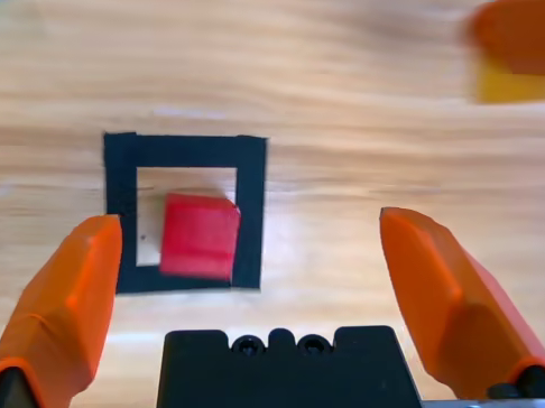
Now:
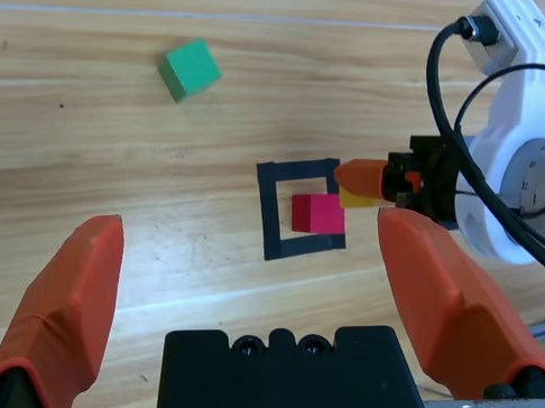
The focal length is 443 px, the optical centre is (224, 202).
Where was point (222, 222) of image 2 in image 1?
[32, 225]
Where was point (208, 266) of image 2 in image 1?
[2, 292]
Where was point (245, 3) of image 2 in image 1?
out of view
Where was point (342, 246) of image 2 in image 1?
[250, 284]
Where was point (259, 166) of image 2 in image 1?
[108, 138]
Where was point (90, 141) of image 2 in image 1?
out of view
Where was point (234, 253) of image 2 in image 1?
hidden
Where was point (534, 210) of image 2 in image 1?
out of view
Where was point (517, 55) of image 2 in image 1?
out of view
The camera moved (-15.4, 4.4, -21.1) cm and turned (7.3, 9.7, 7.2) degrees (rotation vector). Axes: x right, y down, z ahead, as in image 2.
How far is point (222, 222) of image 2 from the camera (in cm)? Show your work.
Match in image 1: (32, 225)
Lens distortion: small
Corrected for the turn = (32, 225) rotated by (-7.3, -9.7, -7.2) degrees = (-61, 319)
Disparity in x = -61 - 222 = -283 px
Pixels from centre = -61 - 224 = -285 px
Depth = (focal length * move right - pixels from centre * move ahead) / disparity = (443 * (-15.4) - (-285) * (-21.1)) / (-283) = (-6822.2 - 6013.5) / (-283) = -12835.7 / (-283) = 45.4 cm
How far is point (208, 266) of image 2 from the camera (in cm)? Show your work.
Match in image 1: (2, 292)
Lens distortion: small
Corrected for the turn = (2, 292) rotated by (-7.3, -9.7, -7.2) degrees = (-94, 403)
Disparity in x = -94 - 208 = -302 px
Pixels from centre = -94 - 224 = -318 px
Depth = (focal length * move right - pixels from centre * move ahead) / disparity = (443 * (-15.4) - (-318) * (-21.1)) / (-302) = (-6822.2 - 6709.8) / (-302) = -13532 / (-302) = 44.8 cm
